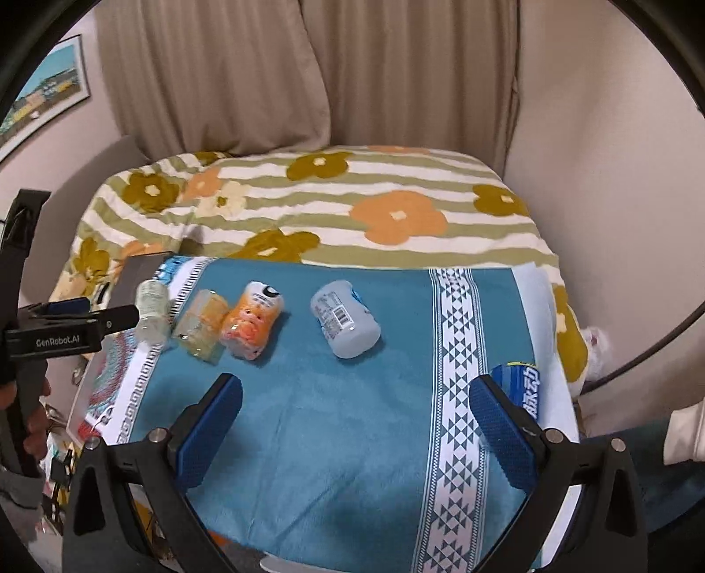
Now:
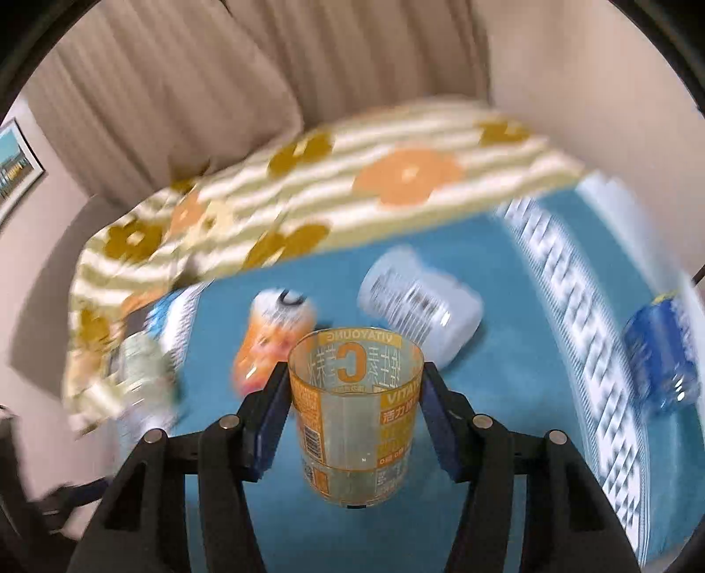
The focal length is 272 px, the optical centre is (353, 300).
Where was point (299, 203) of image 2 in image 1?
[302, 211]
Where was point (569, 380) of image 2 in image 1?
[432, 396]
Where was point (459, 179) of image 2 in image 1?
[437, 233]
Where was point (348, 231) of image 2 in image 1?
[332, 250]
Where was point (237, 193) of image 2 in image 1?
[253, 182]
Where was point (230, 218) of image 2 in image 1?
[241, 203]
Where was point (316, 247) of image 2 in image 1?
[302, 255]
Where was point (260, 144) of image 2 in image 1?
[287, 144]
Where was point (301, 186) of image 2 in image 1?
[309, 196]
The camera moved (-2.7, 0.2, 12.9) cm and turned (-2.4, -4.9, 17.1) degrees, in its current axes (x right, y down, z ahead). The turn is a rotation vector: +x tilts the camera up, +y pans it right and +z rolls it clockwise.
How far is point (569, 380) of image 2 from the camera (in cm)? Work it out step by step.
Same point in image 1: (432, 396)
Lens distortion: too large to triangulate
Estimated depth ≈ 15.4 cm
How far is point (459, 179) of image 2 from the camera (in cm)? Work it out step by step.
Same point in image 1: (437, 233)
Lens distortion: too large to triangulate
Estimated depth ≈ 58.3 cm
